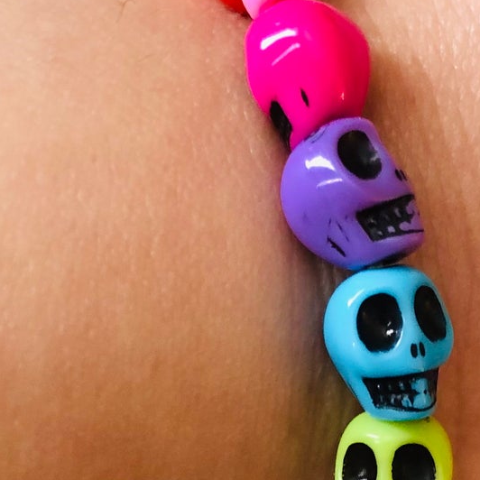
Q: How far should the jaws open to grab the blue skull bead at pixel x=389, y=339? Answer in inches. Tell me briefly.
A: Probably around 0.3 in.
